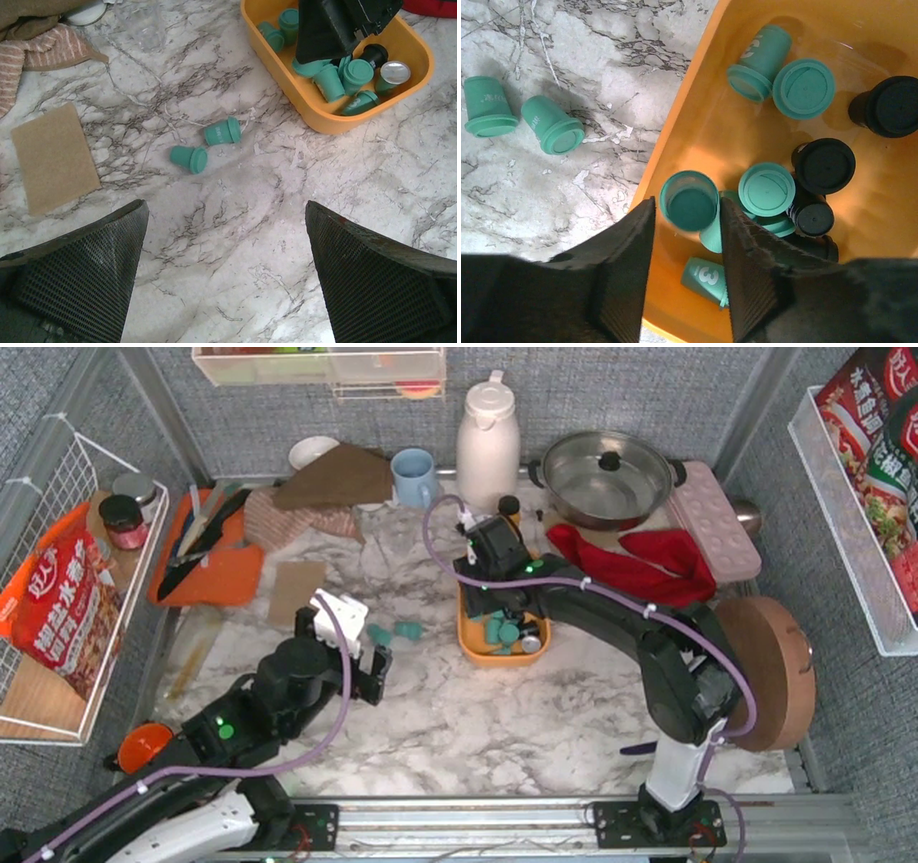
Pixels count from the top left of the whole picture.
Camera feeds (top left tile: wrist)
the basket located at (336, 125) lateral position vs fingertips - Right: 0.13 m.
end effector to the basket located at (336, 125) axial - 0.17 m.
